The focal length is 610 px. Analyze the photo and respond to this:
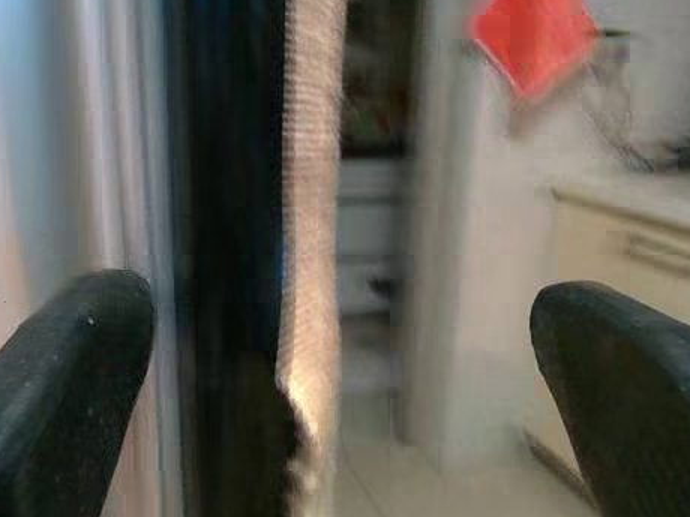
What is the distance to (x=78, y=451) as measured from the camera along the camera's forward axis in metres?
0.070

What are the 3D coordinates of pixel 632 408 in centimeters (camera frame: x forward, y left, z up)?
(7.9, -3.5, -1.8)

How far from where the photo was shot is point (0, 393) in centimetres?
6.5

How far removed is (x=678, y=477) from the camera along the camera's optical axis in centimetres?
7.0

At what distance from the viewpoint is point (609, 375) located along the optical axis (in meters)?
0.084

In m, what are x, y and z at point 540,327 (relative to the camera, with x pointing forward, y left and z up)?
(0.104, -0.032, -0.011)

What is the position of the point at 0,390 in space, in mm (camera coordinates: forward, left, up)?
(66, 38, -15)

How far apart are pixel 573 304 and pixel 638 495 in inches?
1.09

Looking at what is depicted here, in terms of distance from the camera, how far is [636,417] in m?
0.078

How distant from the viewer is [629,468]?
80 millimetres

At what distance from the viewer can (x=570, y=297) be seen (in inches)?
3.80

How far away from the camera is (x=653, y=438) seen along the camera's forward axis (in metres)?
0.074

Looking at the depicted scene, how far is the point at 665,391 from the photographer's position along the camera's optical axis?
0.239ft
